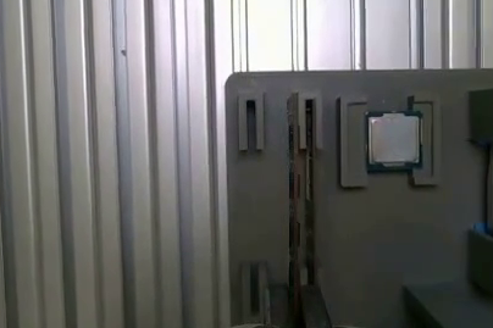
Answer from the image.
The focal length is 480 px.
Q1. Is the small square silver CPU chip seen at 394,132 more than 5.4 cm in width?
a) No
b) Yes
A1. a)

